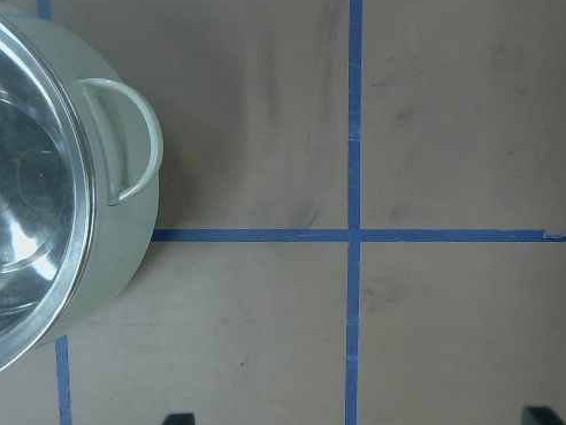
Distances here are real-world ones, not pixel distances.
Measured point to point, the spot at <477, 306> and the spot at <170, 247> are 25.6 cm apart.
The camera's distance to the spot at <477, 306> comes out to 42.5 cm.
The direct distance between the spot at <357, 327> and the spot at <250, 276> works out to 9.8 cm.
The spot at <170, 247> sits 43.9 cm from the camera.
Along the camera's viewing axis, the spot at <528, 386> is 42.9 cm out.
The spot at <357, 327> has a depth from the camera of 43.5 cm.
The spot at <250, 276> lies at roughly 43.7 cm from the camera.
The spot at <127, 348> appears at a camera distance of 45.2 cm.
